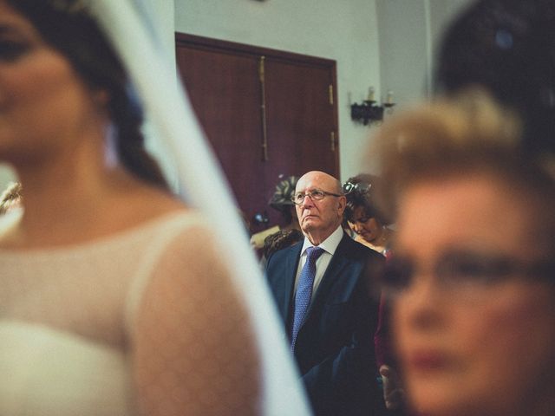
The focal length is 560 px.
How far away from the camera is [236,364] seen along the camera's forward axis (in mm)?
735

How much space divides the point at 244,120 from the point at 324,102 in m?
1.23

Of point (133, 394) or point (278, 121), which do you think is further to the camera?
point (278, 121)

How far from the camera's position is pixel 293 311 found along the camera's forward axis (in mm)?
2395

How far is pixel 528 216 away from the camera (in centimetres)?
51

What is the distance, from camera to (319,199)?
2740 mm

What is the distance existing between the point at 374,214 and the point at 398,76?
463cm

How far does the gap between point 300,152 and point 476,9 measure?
6.26m

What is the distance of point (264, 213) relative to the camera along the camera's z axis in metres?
6.34

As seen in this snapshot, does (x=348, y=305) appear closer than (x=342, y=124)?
Yes

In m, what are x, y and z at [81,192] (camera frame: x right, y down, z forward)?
(-0.28, -0.02, 0.81)

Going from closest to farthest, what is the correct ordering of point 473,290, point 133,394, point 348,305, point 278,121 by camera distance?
1. point 473,290
2. point 133,394
3. point 348,305
4. point 278,121

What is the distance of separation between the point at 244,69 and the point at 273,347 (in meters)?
5.79

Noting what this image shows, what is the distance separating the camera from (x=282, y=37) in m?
6.50

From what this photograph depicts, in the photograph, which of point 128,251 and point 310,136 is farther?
point 310,136

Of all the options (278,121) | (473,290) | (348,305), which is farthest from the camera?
(278,121)

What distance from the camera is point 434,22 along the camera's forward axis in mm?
6266

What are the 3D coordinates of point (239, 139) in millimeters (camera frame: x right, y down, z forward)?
(-422, -762, 6266)

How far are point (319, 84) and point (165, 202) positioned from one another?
6379mm

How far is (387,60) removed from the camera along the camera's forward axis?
7230 millimetres

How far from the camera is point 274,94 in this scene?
21.7ft

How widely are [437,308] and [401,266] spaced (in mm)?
65

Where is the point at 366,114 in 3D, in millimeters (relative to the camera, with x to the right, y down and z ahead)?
(1141, -1196, 7184)
